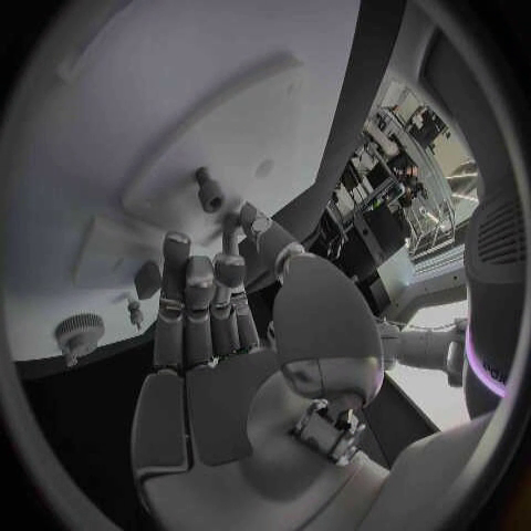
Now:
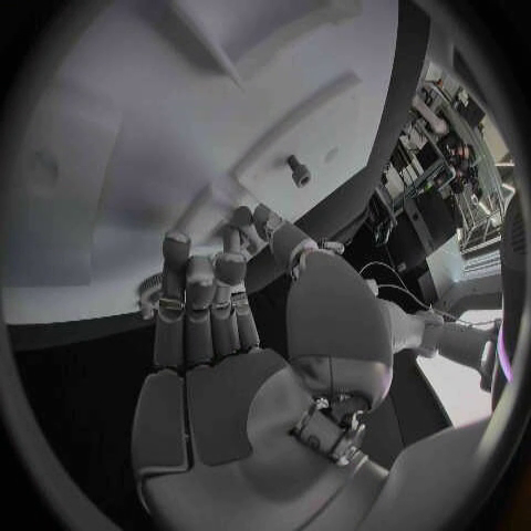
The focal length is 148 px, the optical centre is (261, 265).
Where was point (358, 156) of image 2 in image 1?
[304, 171]
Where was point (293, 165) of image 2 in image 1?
[201, 181]
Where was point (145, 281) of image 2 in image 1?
[61, 324]
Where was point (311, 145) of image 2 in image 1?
[231, 152]
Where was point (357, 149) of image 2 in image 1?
[302, 162]
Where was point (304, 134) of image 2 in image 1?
[216, 136]
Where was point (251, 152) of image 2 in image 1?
[141, 166]
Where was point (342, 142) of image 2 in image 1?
[280, 150]
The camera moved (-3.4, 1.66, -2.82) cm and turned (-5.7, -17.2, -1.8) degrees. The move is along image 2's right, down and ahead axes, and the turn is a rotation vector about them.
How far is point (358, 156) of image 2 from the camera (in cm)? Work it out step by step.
Same point in image 1: (304, 171)
Lens distortion: too large to triangulate
Depth ≈ 15.5 cm
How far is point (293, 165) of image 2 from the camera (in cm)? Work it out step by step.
Same point in image 1: (201, 181)
Lens distortion: too large to triangulate
Depth ≈ 10.1 cm
